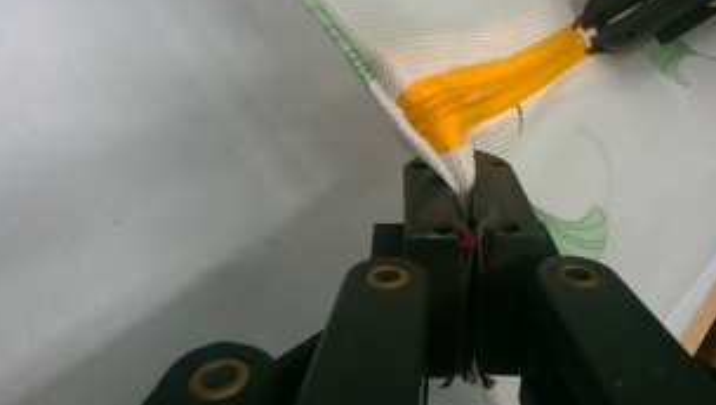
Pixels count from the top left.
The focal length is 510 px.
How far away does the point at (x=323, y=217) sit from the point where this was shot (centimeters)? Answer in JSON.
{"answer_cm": 14.0}
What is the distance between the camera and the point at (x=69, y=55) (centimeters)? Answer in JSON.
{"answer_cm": 13.1}
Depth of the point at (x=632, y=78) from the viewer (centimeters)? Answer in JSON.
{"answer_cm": 21.2}
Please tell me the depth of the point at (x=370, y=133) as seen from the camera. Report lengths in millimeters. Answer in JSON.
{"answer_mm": 153}
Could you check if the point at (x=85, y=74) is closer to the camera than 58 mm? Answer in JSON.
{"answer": false}
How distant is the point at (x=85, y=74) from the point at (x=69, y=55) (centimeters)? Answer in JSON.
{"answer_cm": 0.6}
